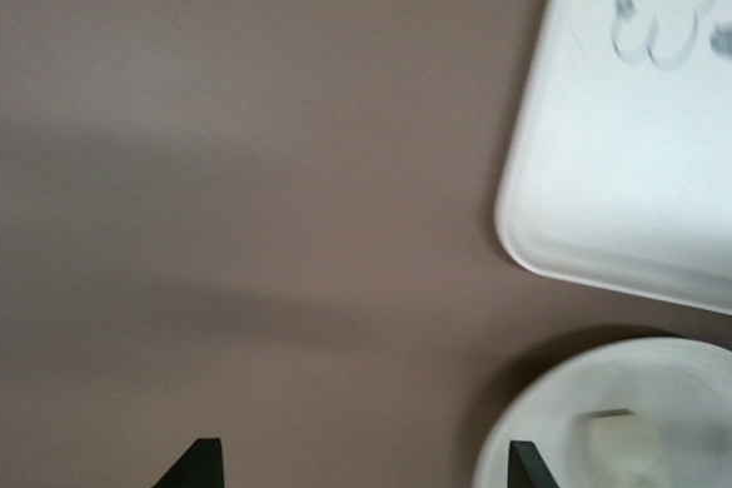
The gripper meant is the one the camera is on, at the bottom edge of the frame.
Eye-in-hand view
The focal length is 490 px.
[request] How far sideways must you move the gripper to be aligned with the plate located at (721, 417), in millimetres? Number only. Use signs: + is right.
[reply] +215
[request] How far away along the pointing direction is the plate located at (721, 417) from the gripper fingertips, in millimetres? Number only.
[reply] 136
